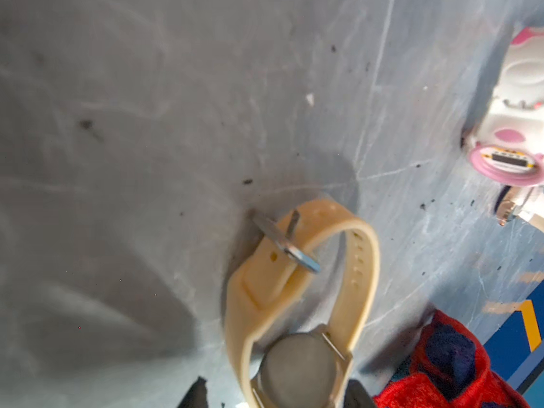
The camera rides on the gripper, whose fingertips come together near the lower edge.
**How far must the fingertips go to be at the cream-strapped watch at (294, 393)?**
1.8 cm

